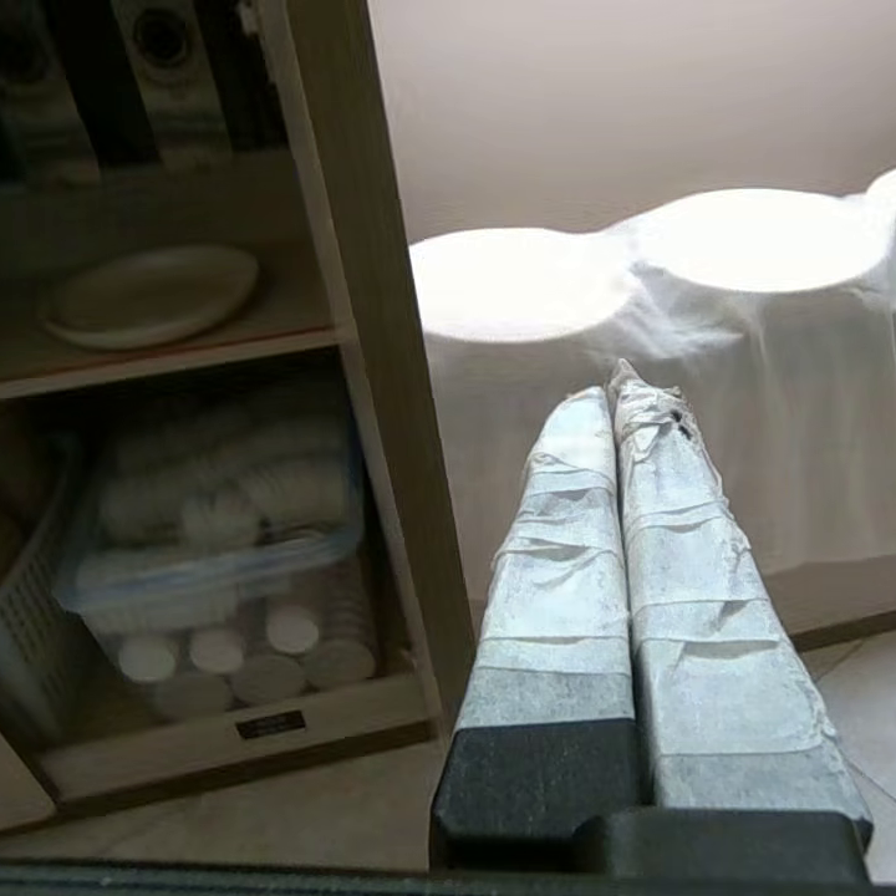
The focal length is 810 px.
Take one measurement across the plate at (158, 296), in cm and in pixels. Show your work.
Real size ≈ 20.0 cm
Opposite edges: (40, 320), (257, 277)
Size in pixels = √((257 − 40)² + (320 − 277)²) = 221 px
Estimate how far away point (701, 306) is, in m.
0.758
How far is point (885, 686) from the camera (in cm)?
97.7
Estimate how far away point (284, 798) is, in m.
0.912
